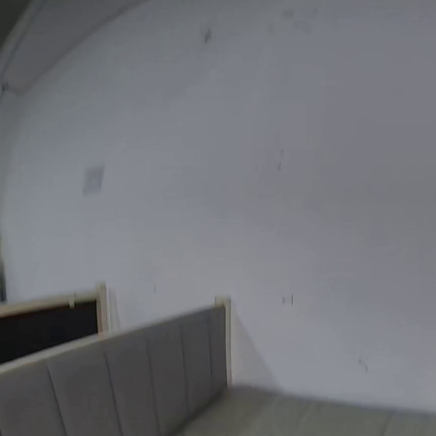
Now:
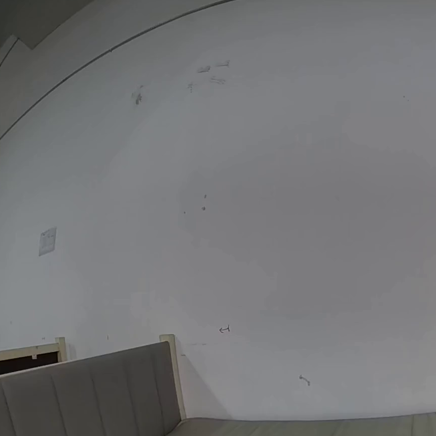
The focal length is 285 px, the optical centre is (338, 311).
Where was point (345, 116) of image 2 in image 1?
out of view
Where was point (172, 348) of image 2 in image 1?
[227, 311]
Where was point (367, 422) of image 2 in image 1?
[417, 416]
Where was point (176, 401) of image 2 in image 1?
[224, 365]
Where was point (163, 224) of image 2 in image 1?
[230, 180]
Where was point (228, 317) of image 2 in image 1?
[293, 289]
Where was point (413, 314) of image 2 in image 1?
out of view
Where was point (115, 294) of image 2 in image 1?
[168, 247]
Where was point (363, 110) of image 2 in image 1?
out of view
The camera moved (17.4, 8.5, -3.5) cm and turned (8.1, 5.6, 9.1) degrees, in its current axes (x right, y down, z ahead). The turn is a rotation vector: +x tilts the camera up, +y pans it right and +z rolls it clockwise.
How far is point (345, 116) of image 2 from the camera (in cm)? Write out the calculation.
Match in image 1: out of view, so can't triangulate
Depth by eye ≈ 111.7 cm
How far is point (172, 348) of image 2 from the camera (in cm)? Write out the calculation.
Match in image 1: (227, 311)
Lens distortion: too large to triangulate
Depth by eye ≈ 114.3 cm
